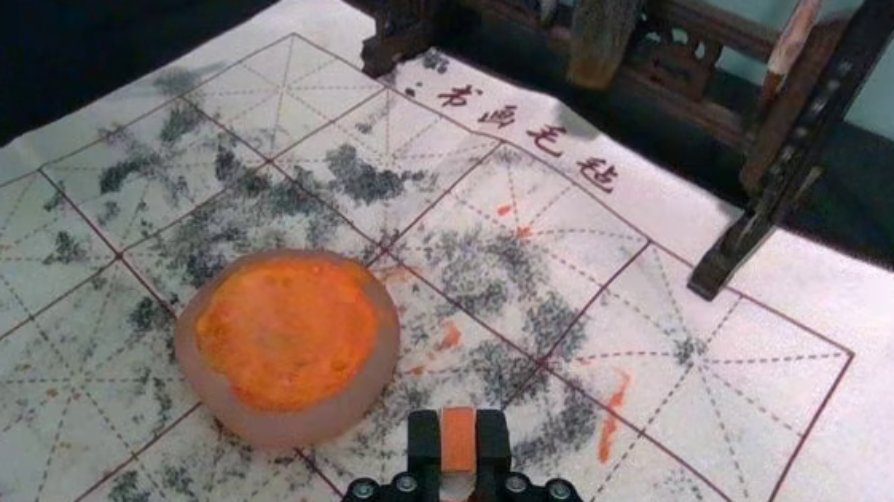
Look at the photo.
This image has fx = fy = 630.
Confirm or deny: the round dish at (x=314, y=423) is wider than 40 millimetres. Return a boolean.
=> True
